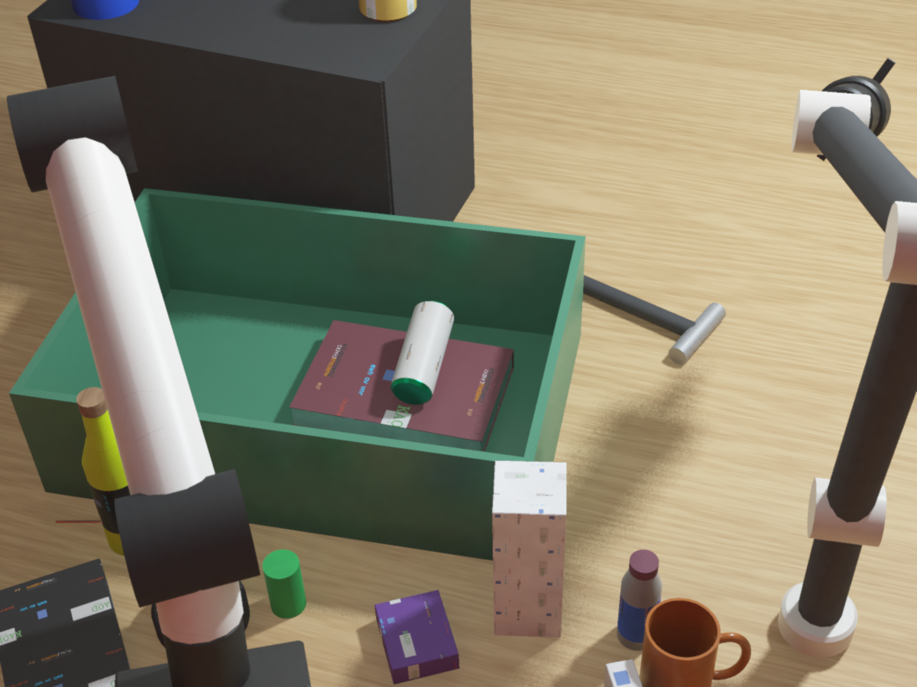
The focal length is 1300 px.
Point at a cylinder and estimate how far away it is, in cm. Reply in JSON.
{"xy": [284, 583], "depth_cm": 139.7}
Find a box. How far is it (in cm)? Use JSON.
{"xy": [416, 637], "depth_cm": 138.3}
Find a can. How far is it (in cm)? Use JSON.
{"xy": [422, 353], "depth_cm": 161.2}
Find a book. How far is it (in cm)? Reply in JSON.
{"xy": [371, 404], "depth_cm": 163.0}
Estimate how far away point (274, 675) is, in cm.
97.9
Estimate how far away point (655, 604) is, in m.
1.348
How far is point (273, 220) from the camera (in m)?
1.733
